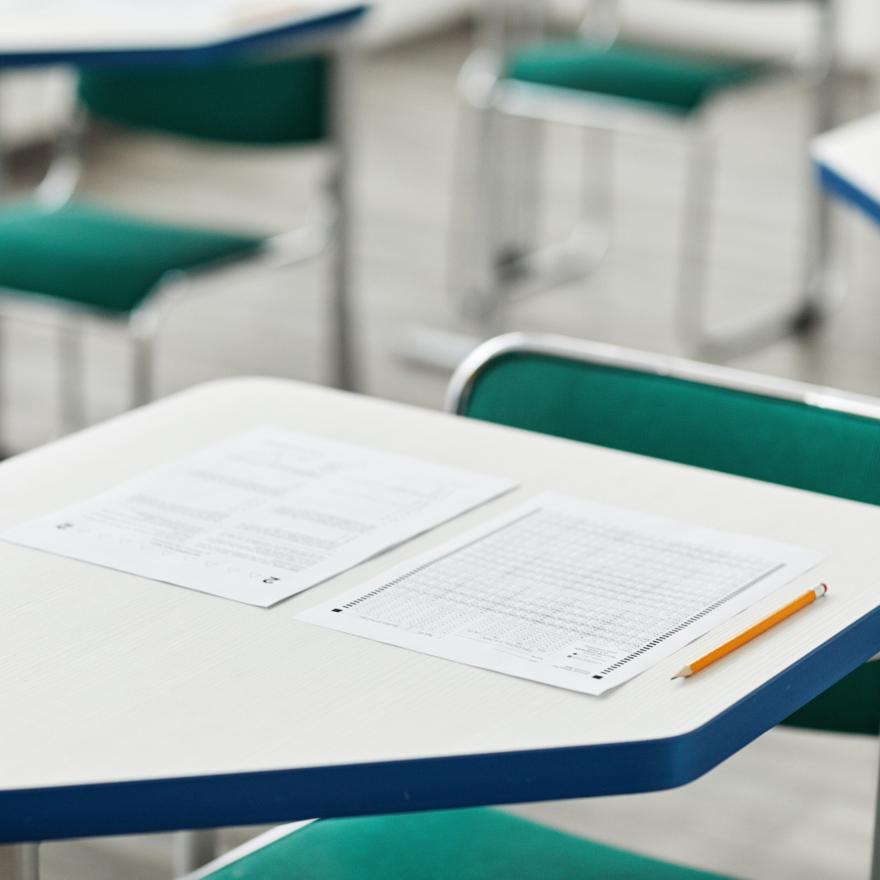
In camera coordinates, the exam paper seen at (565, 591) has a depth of 1.63 m.
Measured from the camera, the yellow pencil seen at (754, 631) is 1.57 m away.
